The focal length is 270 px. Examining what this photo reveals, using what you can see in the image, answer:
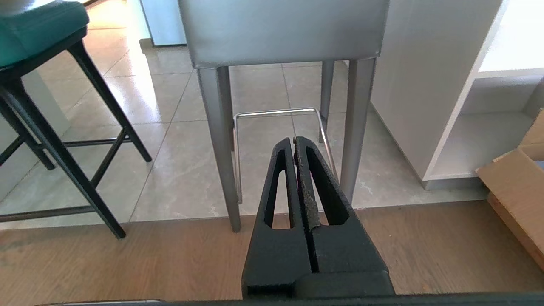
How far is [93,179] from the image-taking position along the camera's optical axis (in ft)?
2.619

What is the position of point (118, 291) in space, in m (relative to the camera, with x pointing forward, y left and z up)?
(0.741, 0.425, -0.373)

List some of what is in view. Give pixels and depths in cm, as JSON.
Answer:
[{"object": "grey stool", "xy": [282, 29], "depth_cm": 50.7}]

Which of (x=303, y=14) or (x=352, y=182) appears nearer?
(x=303, y=14)

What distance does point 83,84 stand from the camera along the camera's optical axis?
1.746 meters

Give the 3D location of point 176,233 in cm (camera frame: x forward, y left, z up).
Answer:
(87.3, 31.3, -25.3)

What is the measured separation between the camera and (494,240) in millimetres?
809

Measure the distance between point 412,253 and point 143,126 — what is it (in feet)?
4.149

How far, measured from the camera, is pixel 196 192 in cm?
100.3

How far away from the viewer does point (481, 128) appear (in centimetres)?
103.0

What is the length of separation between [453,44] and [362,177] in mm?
516

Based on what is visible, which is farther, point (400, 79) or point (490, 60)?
point (400, 79)

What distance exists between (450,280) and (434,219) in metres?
0.199

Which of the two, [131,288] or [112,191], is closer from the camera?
[131,288]

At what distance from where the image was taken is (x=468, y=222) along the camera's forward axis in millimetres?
857

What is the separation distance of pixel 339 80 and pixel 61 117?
4.858 ft

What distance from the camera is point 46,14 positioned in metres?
0.636

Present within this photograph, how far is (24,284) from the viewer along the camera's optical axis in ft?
2.502
